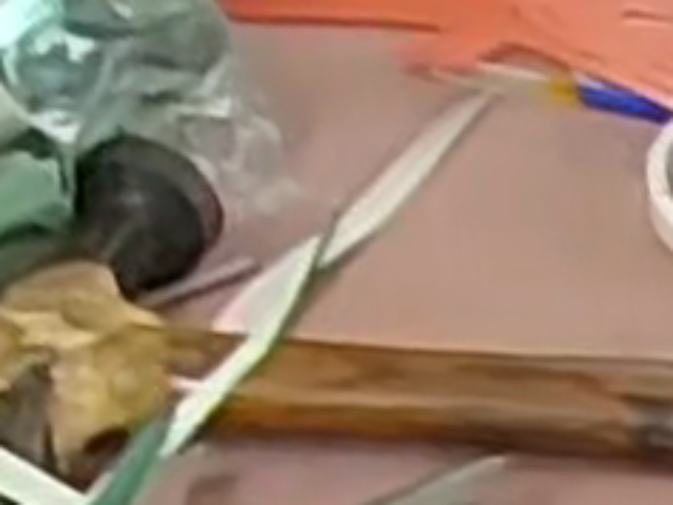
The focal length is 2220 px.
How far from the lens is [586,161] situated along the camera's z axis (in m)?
0.549

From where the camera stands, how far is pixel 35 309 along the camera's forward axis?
45.1cm

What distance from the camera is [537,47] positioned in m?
0.594

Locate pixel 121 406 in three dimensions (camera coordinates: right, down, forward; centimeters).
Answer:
(-4.2, 3.1, 44.6)

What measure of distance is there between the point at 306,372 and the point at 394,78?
0.167m

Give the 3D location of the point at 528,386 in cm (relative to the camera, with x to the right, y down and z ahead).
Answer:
(3.8, 2.6, 43.5)

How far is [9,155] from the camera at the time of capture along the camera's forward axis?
482mm

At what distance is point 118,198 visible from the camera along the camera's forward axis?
49.4cm

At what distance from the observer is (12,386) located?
44.3 cm

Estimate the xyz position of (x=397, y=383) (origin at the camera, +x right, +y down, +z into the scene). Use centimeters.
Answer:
(1.2, 2.6, 44.1)

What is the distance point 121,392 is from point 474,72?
0.566 ft

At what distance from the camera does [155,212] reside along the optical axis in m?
0.492

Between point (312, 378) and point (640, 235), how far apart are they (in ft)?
0.361

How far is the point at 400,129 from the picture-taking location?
582 millimetres

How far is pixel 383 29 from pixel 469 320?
0.476 ft

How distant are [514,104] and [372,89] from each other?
41 millimetres

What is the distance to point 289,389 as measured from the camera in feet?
1.456

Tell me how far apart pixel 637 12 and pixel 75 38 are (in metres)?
0.183
